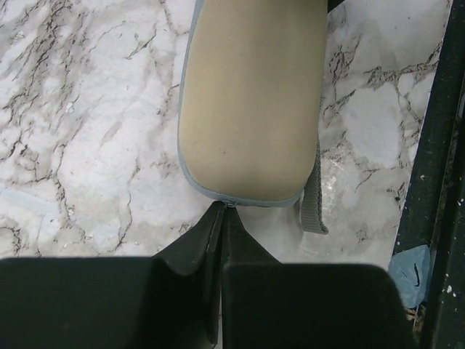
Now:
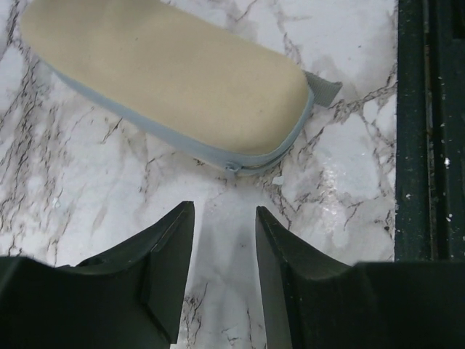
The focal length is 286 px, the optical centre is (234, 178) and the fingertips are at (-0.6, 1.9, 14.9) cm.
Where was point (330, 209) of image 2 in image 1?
[346, 169]
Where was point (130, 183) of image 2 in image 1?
[149, 104]
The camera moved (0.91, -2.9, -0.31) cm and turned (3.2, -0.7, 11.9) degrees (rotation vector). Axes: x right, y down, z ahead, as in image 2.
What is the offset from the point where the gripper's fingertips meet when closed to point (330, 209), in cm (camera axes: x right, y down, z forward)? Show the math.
In image 1: (346, 169)
Lens distortion: small
Without the rotation = (346, 169) rotated by (-3.2, 0.7, -11.9) degrees = (347, 162)
Disparity in y = 162 − 209 = -47 px
Pixels from centre = 162 − 178 = -16 px
Depth = (focal length × move down − pixels from centre × move ahead) / disparity = (286 × (-2.9) − (-16) × (-0.31)) / (-47) = (-829.4 − 4.96) / (-47) = -834.36 / (-47) = 17.8 cm
Right of the camera = (x − centre x) × depth / focal length = (330 − 234) × 17.8 / 286 = 6.0 cm
Down from the camera = (y − centre y) × depth / focal length = (209 − 178) × 17.8 / 286 = 1.9 cm
From the fingertips = (right, down, depth) − fingertips = (6.0, 1.9, 17.8) − (-0.6, 1.9, 14.9) = (6.6, 0.0, 2.9) cm
Between the fingers? no
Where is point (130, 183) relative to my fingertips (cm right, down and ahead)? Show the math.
In image 1: (149, 104)
Lens distortion: small
Without the rotation = (149, 104) rotated by (-3.2, 0.7, -11.9) degrees = (142, 139)
Disparity in y = 139 − 183 = -44 px
Pixels from centre = 139 − 178 = -39 px
Depth = (focal length × move down − pixels from centre × move ahead) / disparity = (286 × (-2.9) − (-39) × (-0.31)) / (-44) = (-829.4 − 12.09) / (-44) = -841.49 / (-44) = 19.1 cm
Right of the camera = (x − centre x) × depth / focal length = (130 − 234) × 19.1 / 286 = -6.9 cm
Down from the camera = (y − centre y) × depth / focal length = (183 − 178) × 19.1 / 286 = 0.3 cm
From the fingertips = (right, down, depth) − fingertips = (-6.9, 0.3, 19.1) − (-0.6, 1.9, 14.9) = (-6.3, -1.6, 4.2) cm
Between the fingers? no
